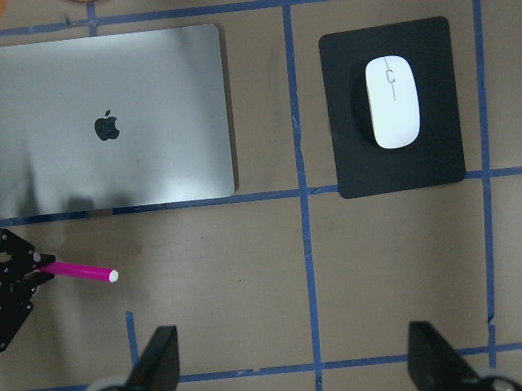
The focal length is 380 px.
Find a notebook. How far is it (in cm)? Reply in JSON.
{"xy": [112, 120], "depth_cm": 47.5}
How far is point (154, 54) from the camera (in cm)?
46.8
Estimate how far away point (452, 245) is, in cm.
49.8
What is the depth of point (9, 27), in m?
0.47
